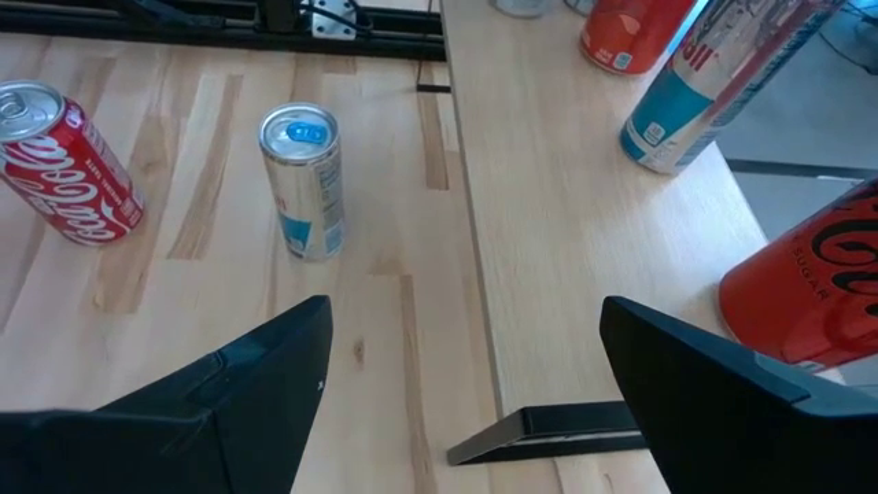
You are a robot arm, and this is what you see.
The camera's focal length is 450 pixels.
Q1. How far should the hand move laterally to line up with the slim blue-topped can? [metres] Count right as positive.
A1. -0.100

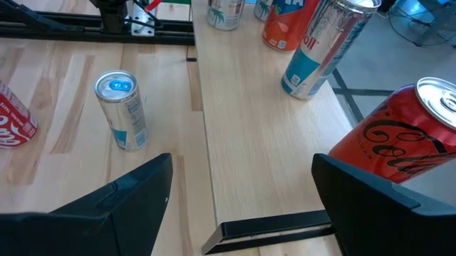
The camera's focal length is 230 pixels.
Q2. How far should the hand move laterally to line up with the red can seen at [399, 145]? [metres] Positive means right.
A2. 0.123

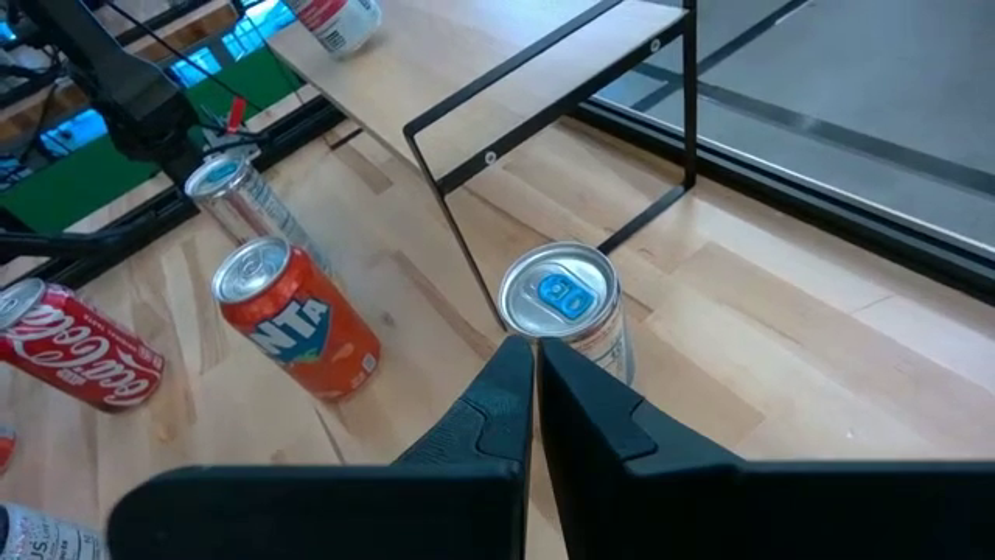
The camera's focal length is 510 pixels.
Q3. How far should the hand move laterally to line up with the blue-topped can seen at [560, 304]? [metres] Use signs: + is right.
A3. 0.016

